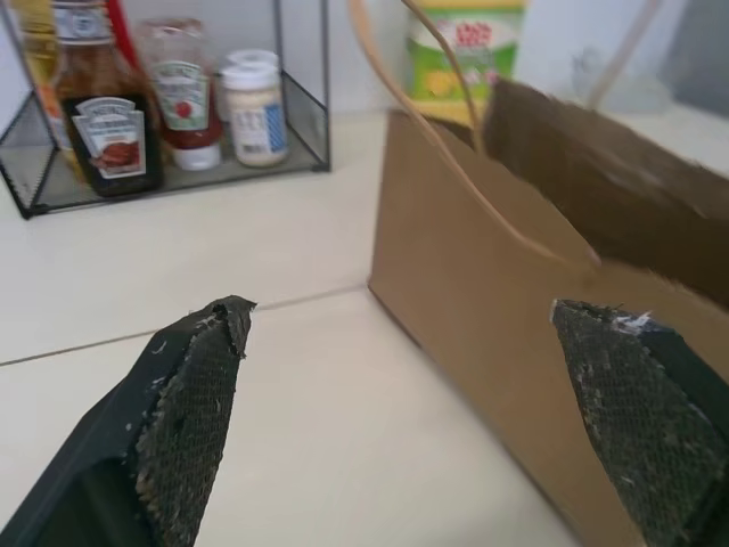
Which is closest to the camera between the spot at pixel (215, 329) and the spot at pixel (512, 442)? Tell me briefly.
Pretty sure it's the spot at pixel (215, 329).
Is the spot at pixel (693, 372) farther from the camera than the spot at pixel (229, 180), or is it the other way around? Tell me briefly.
The spot at pixel (229, 180), by depth.
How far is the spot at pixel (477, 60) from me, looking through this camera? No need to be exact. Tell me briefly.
Maybe 57 centimetres.
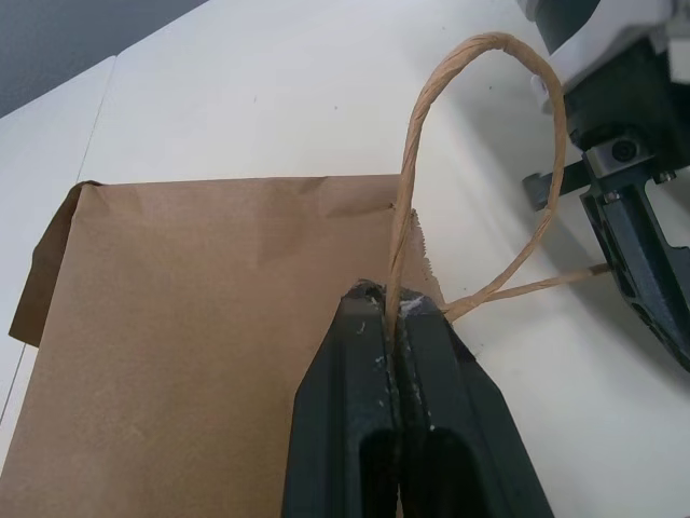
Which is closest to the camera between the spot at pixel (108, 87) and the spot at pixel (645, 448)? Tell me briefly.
Pretty sure it's the spot at pixel (645, 448).
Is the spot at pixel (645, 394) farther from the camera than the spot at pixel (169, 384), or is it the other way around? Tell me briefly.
The spot at pixel (645, 394), by depth.
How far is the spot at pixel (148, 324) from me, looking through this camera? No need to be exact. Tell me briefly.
Maybe 12 centimetres.
